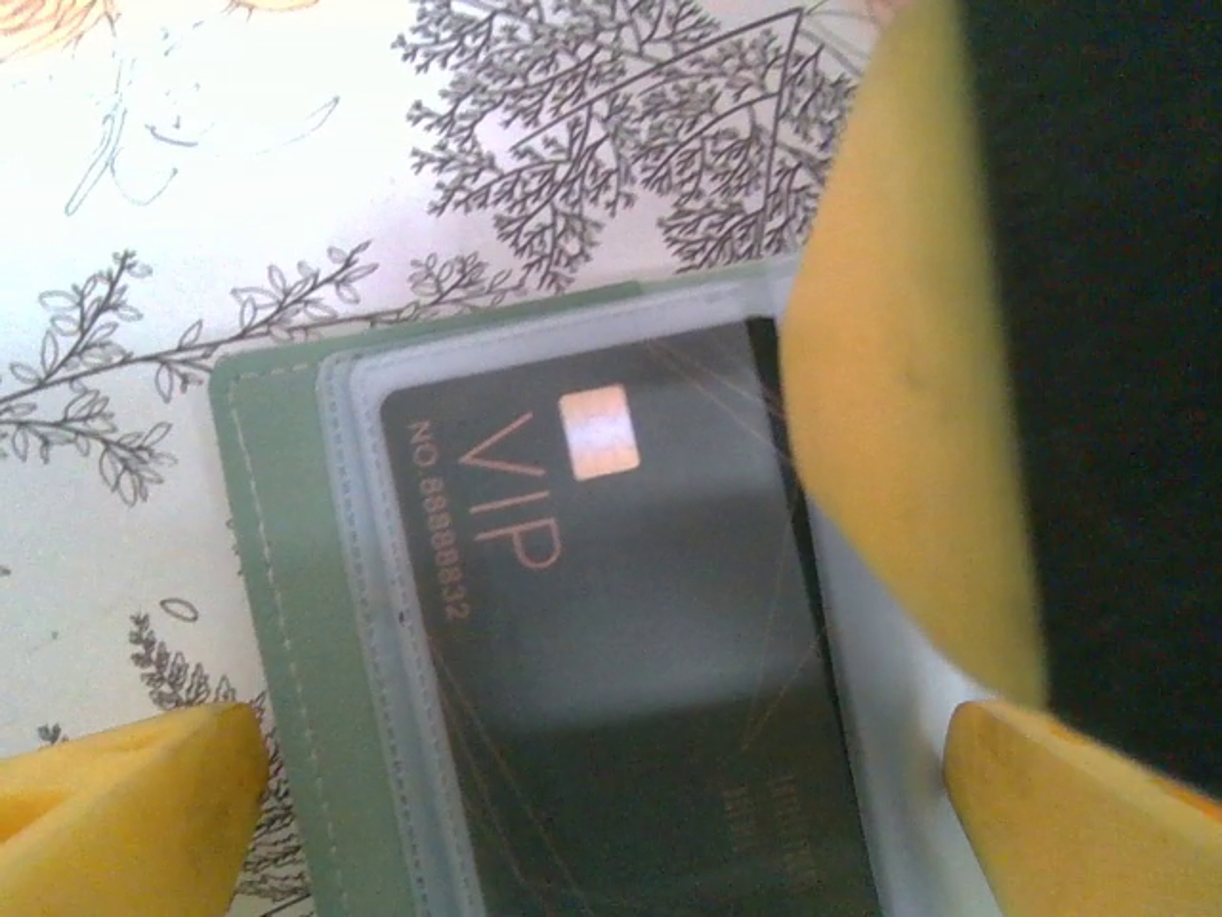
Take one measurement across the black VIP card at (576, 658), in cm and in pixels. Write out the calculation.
Physical size: about 4.9 cm
Edge pixels: (439, 683), (820, 615)
Size in the image = sqrt((820 - 439)^2 + (683 - 615)^2) = 387 px
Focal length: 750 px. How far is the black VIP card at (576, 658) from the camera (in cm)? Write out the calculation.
Depth = focal length * physical size / size in the image = 750 * 4.9 / 387 = 9.5 cm
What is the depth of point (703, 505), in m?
0.10
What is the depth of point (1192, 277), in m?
0.03
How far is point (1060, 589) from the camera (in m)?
0.03
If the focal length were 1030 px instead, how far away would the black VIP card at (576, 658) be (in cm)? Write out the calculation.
Depth = focal length * physical size / size in the image = 1030 * 4.9 / 387 = 13.0 cm
